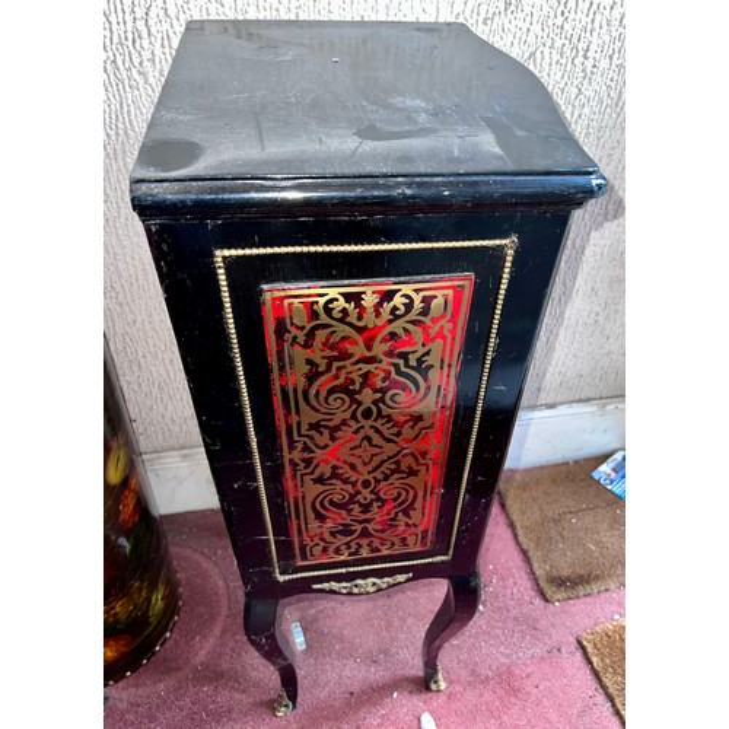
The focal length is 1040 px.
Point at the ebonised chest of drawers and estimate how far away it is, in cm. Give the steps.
Location: (353, 295)
Endpoints: (295, 703), (353, 26)
Apparent size = sqrt((353 - 295)**2 + (703 - 26)**2) = 679 px
Real size ~ 79.8 cm
Distance = focal length * real size / apparent size = 1040 * 79.8 / 679 = 122.2 cm
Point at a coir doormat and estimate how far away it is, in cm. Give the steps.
Location: (567, 528)
Endpoints: (535, 468), (601, 589)
Apparent size = sqrt((601 - 535)**2 + (589 - 468)**2) = 138 px
Real size ~ 27.8 cm
Distance = focal length * real size / apparent size = 1040 * 27.8 / 138 = 209.5 cm
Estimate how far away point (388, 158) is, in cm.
112.5
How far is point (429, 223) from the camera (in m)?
1.14
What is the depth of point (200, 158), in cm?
111.3
